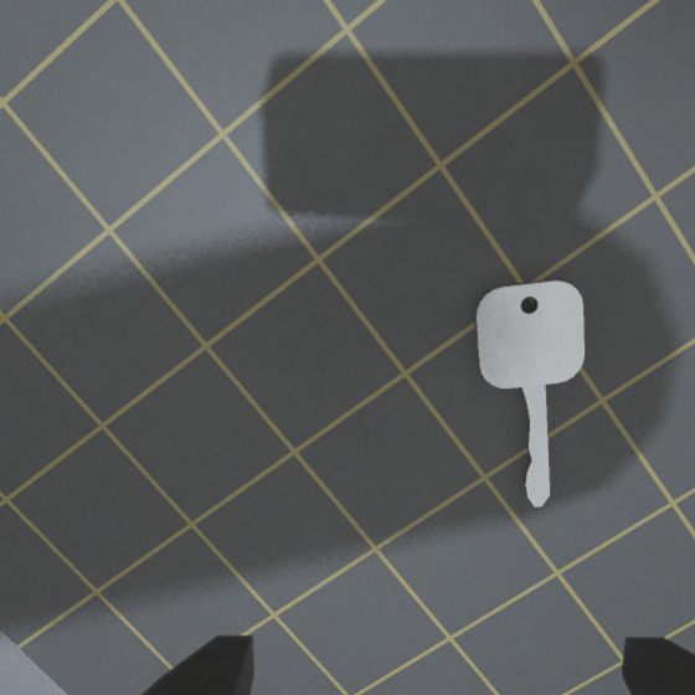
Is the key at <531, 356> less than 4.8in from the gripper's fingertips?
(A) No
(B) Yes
B

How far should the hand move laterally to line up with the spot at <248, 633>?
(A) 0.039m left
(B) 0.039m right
A

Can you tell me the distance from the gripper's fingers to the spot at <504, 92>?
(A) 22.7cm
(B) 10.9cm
B

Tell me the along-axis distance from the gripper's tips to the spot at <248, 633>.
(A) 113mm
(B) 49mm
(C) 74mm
C

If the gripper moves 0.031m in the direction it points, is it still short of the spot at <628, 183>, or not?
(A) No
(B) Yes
B

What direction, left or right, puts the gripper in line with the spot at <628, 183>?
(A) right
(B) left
A

